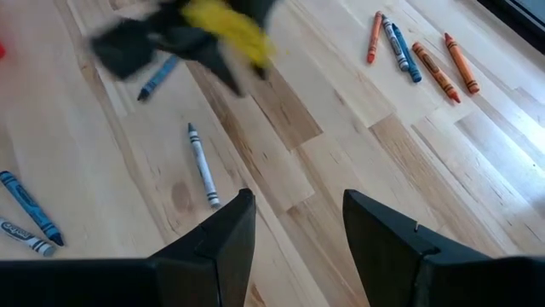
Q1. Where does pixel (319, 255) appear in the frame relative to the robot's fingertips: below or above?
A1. below

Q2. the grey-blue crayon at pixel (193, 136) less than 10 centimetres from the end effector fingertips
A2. no

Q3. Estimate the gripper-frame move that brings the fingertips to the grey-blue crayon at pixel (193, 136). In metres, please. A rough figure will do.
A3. 0.10 metres to the left, 0.03 metres down and 0.17 metres forward

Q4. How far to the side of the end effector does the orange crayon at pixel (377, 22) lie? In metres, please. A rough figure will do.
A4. 0.12 metres to the right

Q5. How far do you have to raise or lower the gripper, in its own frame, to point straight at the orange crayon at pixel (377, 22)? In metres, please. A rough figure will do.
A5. 0.09 metres up

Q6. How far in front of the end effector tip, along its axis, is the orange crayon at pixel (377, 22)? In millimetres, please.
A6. 294 millimetres

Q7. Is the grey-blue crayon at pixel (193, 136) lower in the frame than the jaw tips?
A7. no

